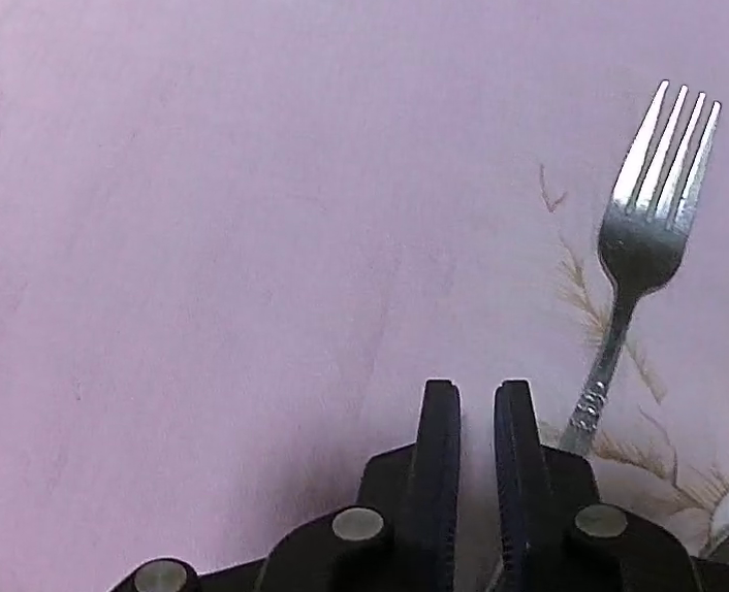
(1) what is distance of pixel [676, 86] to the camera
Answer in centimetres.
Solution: around 17.9 cm
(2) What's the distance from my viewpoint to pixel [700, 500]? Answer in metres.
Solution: around 0.125 m
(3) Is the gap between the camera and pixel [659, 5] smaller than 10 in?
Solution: yep
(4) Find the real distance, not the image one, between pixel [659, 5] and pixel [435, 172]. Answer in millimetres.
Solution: around 110 mm
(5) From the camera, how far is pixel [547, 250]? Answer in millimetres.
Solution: around 161 mm
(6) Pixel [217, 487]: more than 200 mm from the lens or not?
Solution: nope
